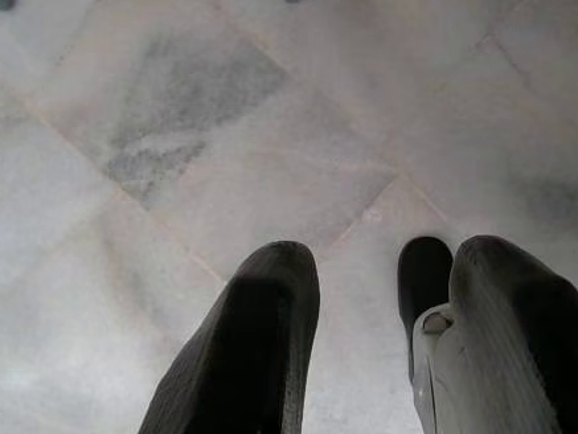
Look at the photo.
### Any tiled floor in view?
yes

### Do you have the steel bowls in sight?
no

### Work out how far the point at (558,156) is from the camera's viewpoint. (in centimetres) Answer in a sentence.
The point at (558,156) lies at roughly 63.0 centimetres from the camera.

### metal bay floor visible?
no

